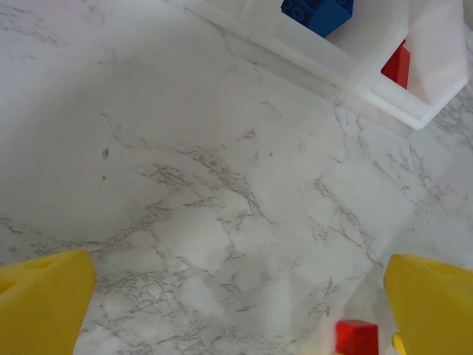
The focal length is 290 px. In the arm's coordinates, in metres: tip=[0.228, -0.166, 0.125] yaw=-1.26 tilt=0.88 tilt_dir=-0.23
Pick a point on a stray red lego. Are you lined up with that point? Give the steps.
Stray red lego: pixel (357, 336)
Spot straight below the gripper: (148, 250)
Error right in the picture ≈ 0.170 m
Error up in the picture ≈ -0.072 m
Picture right, in the arm's axes = (cos(yaw), sin(yaw)) = (cos(-1.26), sin(-1.26)) = (0.306, -0.952)
Picture up, in the arm's axes = (-sin(yaw), cos(yaw)) = (0.952, 0.306)
Move = error right * picture right + error up * picture up = 0.170 * (0.306, -0.952) + (-0.072) * (0.952, 0.306) = (-0.017, -0.184) m
Target = tip + move = (0.228, -0.166) + (-0.017, -0.184) = (0.211, -0.350) m
Length of the move = sqrt((-0.017)^2 + (-0.184)^2) = 0.185 m
Lined up (within 0.02 m)? 0.185 >= 0.02, so no
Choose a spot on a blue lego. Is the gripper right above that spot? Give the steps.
Blue lego: pixel (322, 16)
Spot straight below the gripper: (148, 250)
Error right in the picture ≈ 0.146 m
Error up in the picture ≈ 0.223 m
Picture right, in the arm's axes = (cos(yaw), sin(yaw)) = (cos(-1.26), sin(-1.26)) = (0.306, -0.952)
Picture up, in the arm's axes = (-sin(yaw), cos(yaw)) = (0.952, 0.306)
Move = error right * picture right + error up * picture up = 0.146 * (0.306, -0.952) + 0.223 * (0.952, 0.306) = (0.257, -0.071) m
Target = tip + move = (0.228, -0.166) + (0.257, -0.071) = (0.485, -0.237) m
Length of the move = sqrt(0.257^2 + (-0.071)^2) = 0.267 m
Lined up (within 0.02 m)? 0.267 >= 0.02, so no
